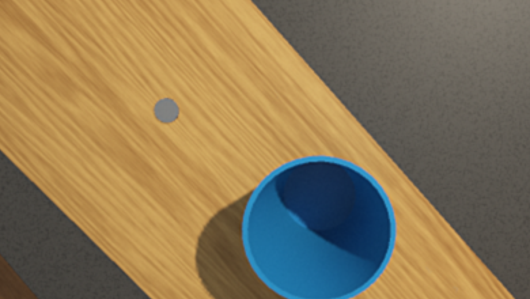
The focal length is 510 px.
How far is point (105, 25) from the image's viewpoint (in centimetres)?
38.8

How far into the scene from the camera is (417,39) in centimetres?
36.5

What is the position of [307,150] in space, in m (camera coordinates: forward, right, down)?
(0.382, 0.033, 0.001)

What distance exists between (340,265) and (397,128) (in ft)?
0.385

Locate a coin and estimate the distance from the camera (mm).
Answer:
(166, 110), 389 mm

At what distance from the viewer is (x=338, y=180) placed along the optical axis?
0.379 meters

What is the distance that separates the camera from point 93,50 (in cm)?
39.1

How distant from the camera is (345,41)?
1.218 ft

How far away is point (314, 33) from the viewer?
0.373 meters

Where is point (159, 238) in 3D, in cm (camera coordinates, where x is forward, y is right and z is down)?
(40.3, -8.0, 6.9)

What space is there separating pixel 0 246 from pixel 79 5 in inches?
7.60

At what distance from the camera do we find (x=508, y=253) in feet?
1.231

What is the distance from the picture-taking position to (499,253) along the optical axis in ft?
1.234

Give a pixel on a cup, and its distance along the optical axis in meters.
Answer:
[318,230], 0.385 meters

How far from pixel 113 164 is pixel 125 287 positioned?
97mm
